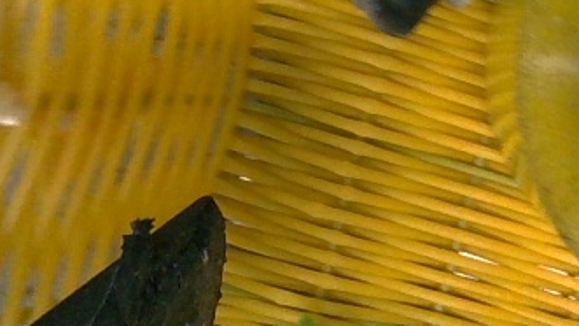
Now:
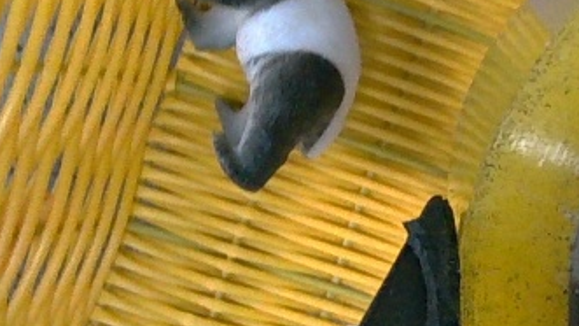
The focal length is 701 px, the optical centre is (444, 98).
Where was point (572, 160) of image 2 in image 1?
moved
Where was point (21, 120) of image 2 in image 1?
out of view
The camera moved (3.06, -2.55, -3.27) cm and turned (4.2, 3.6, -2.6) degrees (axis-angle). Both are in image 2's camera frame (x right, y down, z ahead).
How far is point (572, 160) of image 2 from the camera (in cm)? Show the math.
In image 1: it moved, so can't triangulate
Estimated depth: about 8.5 cm
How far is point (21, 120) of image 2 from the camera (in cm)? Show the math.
In image 1: out of view, so can't triangulate
Estimated depth: about 16.3 cm
